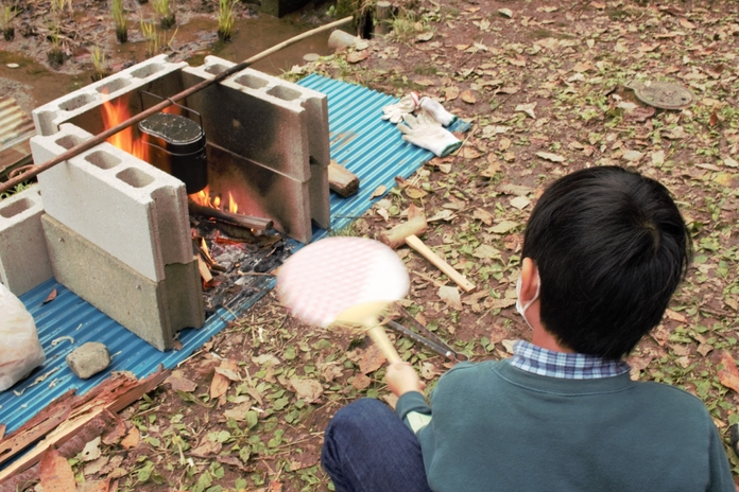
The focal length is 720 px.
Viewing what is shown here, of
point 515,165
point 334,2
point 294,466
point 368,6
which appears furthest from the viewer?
point 334,2

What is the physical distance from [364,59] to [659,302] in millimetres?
5940

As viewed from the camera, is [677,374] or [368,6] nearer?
[677,374]

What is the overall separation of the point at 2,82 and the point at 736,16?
889cm

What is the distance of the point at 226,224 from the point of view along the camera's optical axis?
5127 mm

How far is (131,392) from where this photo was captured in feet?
12.8

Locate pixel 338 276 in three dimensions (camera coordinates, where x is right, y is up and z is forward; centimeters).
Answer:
(-19, -18, 423)

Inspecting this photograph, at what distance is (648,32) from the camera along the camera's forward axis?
777 centimetres

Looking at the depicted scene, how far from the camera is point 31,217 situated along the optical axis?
4511mm

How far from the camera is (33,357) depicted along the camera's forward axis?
13.4 ft

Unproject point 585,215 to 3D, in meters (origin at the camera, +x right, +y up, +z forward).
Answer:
(0.58, 0.08, 1.93)

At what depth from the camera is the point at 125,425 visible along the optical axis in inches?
150

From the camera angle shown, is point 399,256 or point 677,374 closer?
point 677,374

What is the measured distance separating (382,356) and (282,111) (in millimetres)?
1696

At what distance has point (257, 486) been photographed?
11.7 ft

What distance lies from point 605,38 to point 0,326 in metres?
6.46

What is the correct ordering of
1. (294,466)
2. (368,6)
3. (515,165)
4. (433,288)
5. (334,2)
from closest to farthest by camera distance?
(294,466), (433,288), (515,165), (368,6), (334,2)

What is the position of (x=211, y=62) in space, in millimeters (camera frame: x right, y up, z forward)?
(-1119, 1308, 5085)

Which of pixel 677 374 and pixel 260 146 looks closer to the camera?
pixel 677 374

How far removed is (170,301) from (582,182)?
9.49 feet

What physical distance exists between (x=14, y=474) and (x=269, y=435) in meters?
1.26

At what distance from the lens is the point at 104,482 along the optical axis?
353 cm

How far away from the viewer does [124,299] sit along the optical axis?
433 cm
